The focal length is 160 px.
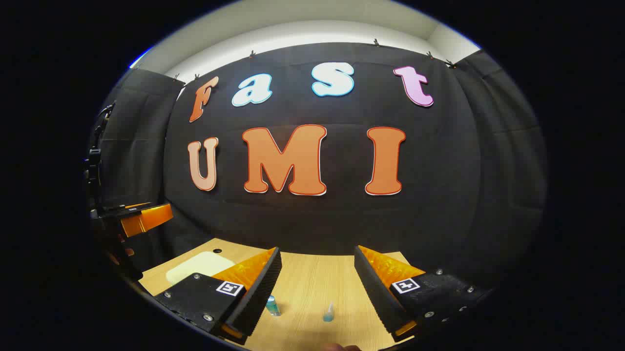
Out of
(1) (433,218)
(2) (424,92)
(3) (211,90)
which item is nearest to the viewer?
(2) (424,92)

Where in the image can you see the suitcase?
(195, 267)

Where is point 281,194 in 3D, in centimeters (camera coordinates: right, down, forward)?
(-13.0, 6.6, 62.5)

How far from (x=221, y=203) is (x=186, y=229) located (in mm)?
483

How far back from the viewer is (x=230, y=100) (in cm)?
60.3

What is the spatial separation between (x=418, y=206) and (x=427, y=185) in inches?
4.41

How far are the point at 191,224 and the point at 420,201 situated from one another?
1303 mm

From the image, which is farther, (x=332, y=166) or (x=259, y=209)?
(x=259, y=209)

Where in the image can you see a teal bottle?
[272, 305]

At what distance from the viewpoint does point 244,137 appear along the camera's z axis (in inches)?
23.61

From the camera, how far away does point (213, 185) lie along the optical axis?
0.664 meters

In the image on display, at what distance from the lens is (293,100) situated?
1.824 feet

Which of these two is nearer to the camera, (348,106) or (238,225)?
(348,106)

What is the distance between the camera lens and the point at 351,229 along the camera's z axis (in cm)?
62.3

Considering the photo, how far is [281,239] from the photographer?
685mm

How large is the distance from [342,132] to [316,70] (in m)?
0.354

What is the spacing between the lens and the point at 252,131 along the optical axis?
1.935ft

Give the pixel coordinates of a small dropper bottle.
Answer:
(329, 313)

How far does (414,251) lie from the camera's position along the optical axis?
0.598 metres

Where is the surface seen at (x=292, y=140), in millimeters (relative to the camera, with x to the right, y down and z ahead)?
(-79, -169, 574)
